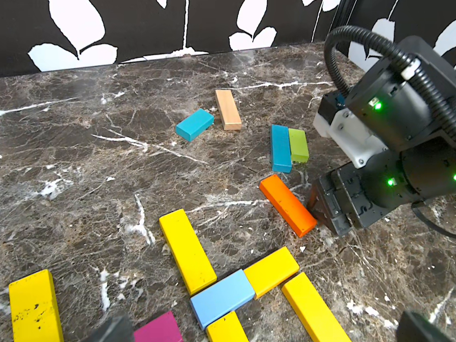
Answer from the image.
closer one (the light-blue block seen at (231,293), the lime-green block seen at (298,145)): The light-blue block.
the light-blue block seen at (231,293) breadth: 3.0 centimetres.
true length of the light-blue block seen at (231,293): 5.9 centimetres.
